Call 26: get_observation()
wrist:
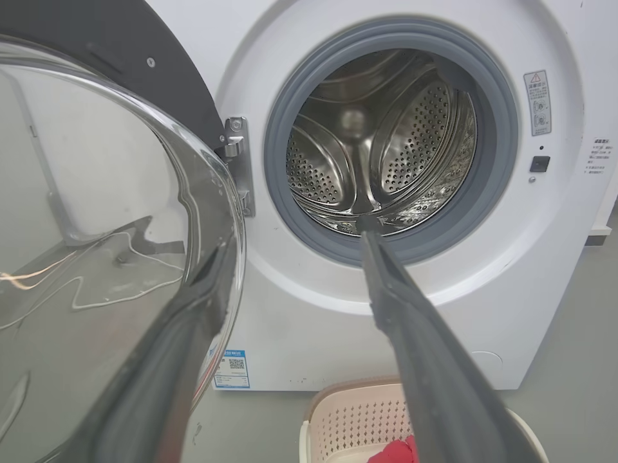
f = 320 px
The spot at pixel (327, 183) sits 824 millimeters from the camera.
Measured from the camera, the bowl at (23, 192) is 186 millimeters away.
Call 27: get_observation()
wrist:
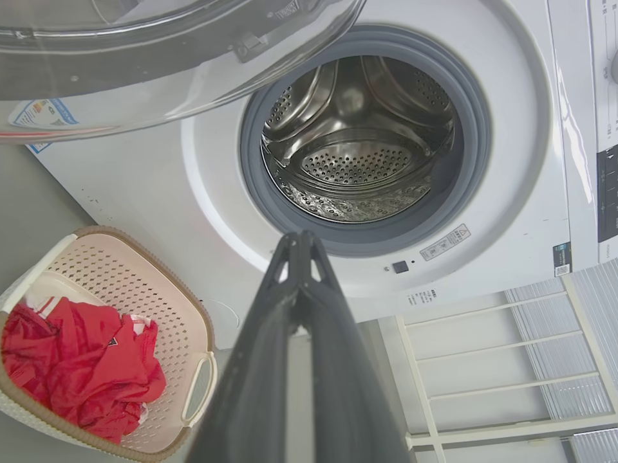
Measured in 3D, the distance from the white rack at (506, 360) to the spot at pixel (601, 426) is 521 millimeters.
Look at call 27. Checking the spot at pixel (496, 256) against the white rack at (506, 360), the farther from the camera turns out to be the white rack at (506, 360).
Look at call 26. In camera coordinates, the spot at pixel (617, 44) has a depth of 338 millimeters.
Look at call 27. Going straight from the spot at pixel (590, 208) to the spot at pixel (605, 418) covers 1867 millimeters.
